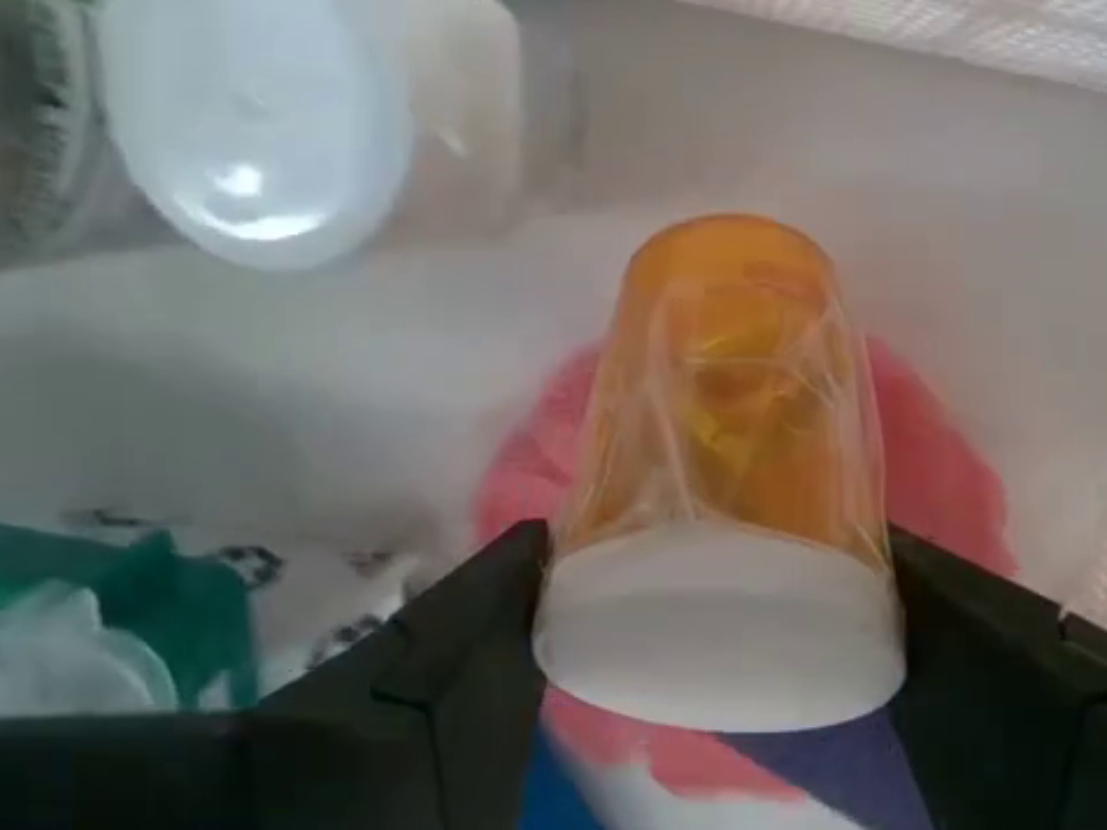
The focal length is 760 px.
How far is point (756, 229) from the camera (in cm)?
11.3
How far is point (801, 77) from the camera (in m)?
0.154
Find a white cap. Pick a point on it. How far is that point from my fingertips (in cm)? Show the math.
Where the fingertips would meet: at (716, 548), depth ~ 10.9 cm
White cap: at (719, 628), depth ~ 8.2 cm
Ahead = object depth - fingertip depth = 8.2 - 10.9 = -2.7 cm
Right of the fingertips ~ -0.2 cm
Down from the fingertips ~ 0.4 cm
Distance = sqrt(ahead**2 + right**2 + down**2) = sqrt((-2.7)**2 + (-0.2)**2 + 0.4**2) = 2.7 cm
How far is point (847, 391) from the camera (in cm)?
9.7
